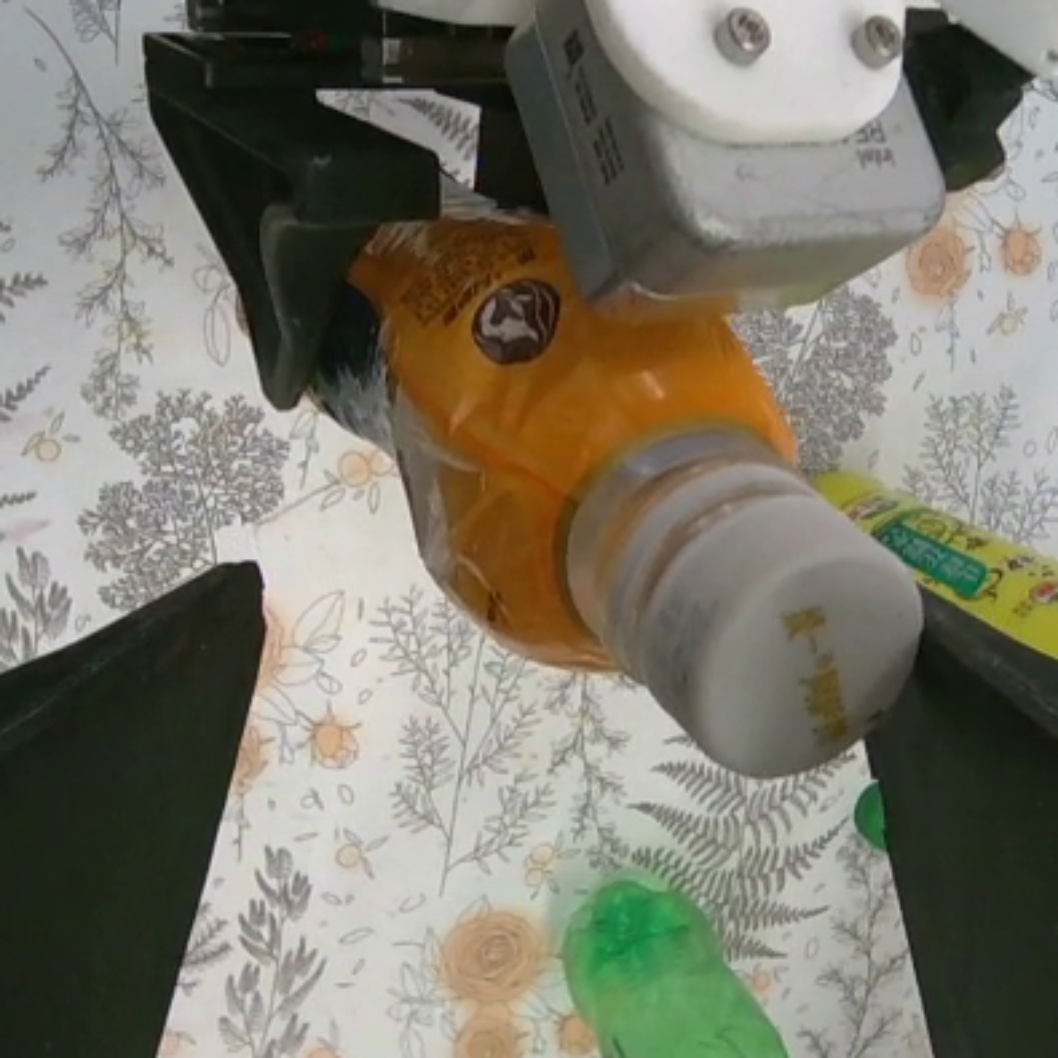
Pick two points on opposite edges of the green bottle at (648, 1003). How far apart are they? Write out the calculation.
Physical size ≈ 5.3 cm
Endpoints: (595, 1030), (726, 965)
Size in pixels = √((726 - 595)² + (1030 - 965)²) = 146 px
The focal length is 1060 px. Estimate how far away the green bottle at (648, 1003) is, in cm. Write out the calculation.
Distance = focal length × physical size / size in pixels = 1060 × 5.3 / 146 = 38.5 cm
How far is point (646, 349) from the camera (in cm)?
13.5
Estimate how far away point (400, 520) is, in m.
0.386
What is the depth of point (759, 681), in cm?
10.9
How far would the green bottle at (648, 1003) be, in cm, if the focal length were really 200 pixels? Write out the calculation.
Distance = focal length × physical size / size in pixels = 200 × 5.3 / 146 = 7.3 cm
